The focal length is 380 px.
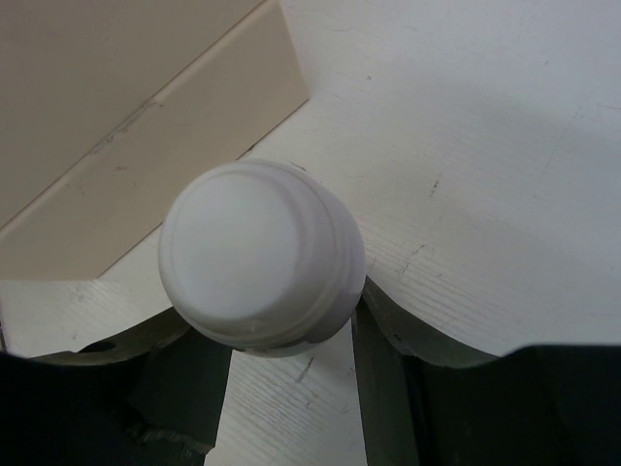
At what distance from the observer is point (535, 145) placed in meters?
0.199

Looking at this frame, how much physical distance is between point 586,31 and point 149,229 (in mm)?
266

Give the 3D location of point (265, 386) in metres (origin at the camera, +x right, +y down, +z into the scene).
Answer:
(-0.024, 0.079, 0.203)

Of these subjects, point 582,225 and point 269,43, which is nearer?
point 269,43

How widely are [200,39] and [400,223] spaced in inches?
5.05

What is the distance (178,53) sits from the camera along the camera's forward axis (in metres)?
0.136

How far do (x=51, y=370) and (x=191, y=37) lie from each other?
0.420 ft

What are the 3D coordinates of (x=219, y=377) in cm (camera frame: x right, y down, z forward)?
(-2.8, 4.2, 11.6)

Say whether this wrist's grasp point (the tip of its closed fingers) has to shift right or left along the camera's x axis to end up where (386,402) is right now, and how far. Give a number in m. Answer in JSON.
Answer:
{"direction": "right", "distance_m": 0.022}

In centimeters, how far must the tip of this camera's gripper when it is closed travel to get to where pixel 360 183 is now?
8.4

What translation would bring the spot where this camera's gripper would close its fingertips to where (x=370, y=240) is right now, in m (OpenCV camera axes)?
(0.038, -0.016, 0.056)

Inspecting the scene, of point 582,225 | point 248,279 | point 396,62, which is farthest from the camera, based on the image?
point 396,62

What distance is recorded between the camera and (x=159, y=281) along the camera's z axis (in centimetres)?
22.1

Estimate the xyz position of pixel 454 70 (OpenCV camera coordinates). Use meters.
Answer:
(0.081, -0.094, 0.212)

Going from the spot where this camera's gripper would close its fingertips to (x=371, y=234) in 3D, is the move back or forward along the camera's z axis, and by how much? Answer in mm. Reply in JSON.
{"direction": "forward", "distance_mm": 57}

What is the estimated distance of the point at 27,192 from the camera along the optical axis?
14.1cm

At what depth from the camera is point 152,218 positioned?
0.214 metres

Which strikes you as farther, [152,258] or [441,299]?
[152,258]

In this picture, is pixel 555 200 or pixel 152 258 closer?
pixel 555 200

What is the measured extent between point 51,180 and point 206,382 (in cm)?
10.3

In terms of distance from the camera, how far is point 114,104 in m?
0.136

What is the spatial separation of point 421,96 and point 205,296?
188 millimetres

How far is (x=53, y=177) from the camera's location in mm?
144

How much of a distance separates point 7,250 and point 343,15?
21.5 centimetres

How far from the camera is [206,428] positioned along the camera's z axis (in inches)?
3.97

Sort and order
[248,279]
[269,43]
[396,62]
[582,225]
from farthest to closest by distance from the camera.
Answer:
[396,62], [582,225], [269,43], [248,279]

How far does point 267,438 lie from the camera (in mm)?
199
